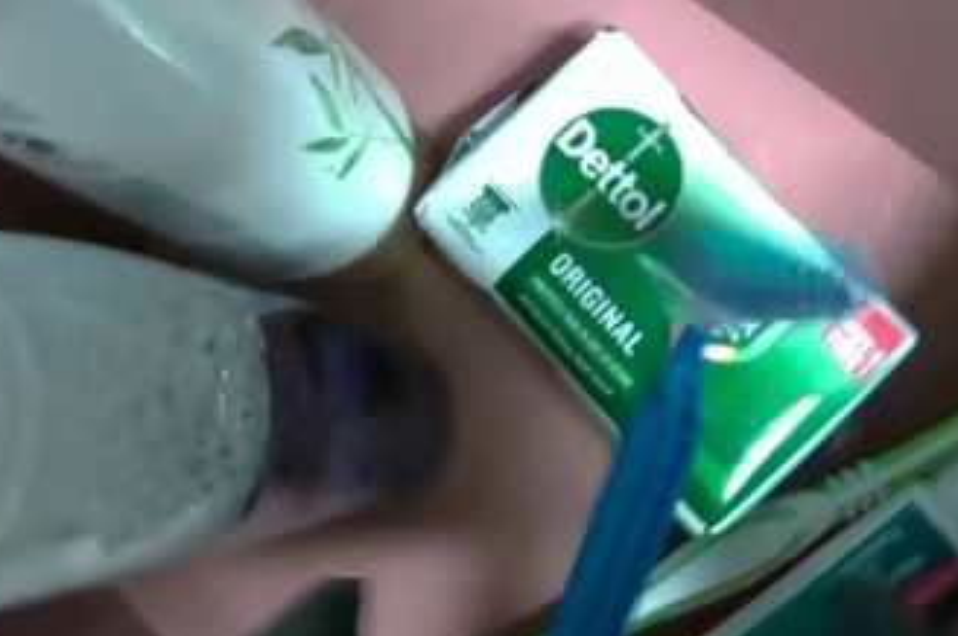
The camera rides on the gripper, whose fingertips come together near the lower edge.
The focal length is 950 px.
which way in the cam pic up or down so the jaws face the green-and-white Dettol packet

up

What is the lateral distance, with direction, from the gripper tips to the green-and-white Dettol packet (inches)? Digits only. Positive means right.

0.2

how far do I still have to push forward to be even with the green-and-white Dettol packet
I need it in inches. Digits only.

4.1

